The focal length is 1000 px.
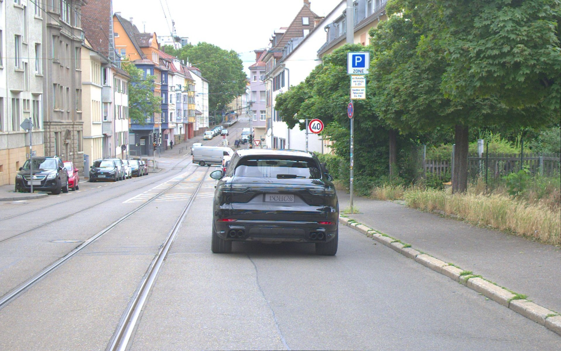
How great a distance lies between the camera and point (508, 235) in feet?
59.7

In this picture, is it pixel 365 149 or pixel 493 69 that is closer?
pixel 493 69

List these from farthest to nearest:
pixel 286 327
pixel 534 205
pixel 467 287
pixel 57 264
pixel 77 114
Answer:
pixel 77 114, pixel 534 205, pixel 57 264, pixel 467 287, pixel 286 327

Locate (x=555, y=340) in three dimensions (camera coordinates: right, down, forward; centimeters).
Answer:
(248, 149, 897)

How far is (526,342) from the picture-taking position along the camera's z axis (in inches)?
344

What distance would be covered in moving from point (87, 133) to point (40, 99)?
69.0 feet

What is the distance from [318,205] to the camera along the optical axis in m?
14.7

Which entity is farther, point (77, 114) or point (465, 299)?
point (77, 114)

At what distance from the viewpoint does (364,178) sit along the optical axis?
36324 mm

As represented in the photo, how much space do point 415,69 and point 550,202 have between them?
179 inches

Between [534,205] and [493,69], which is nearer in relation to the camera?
[493,69]

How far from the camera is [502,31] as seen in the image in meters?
15.3

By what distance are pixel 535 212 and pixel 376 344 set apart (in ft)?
33.2

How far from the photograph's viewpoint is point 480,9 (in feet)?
52.4

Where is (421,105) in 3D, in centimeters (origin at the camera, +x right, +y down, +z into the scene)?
(314, -144, 2200)

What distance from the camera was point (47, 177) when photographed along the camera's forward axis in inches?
1665

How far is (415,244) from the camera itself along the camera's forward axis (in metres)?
17.5

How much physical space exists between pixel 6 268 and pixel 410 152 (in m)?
23.5

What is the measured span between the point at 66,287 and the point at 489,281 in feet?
16.6

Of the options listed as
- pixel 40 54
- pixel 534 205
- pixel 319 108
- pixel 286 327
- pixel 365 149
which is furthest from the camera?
pixel 40 54

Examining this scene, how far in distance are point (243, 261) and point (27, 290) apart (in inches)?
161

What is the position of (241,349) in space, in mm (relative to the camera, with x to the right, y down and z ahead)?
(-296, 1403, 7975)

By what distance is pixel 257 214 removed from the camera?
1462 centimetres
